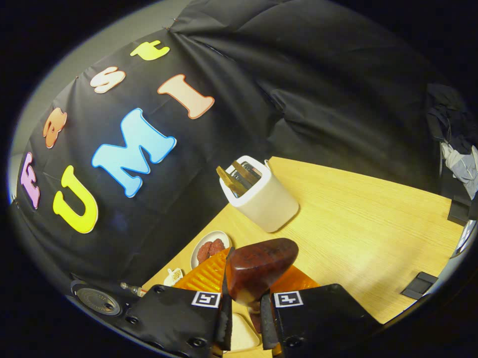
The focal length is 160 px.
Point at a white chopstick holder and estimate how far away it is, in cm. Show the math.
Location: (264, 198)
Edges: (236, 208), (276, 177)
Span in pixels = sqrt((276 - 236)**2 + (208 - 177)**2) = 51 px
Physical span ~ 11.3 cm
Depth = focal length * physical span / span in pixels = 160 * 11.3 / 51 = 35.5 cm
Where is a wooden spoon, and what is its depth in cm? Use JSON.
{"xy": [257, 268], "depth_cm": 6.3}
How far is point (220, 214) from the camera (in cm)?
67.5
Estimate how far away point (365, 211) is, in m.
0.262
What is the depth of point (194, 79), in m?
0.664
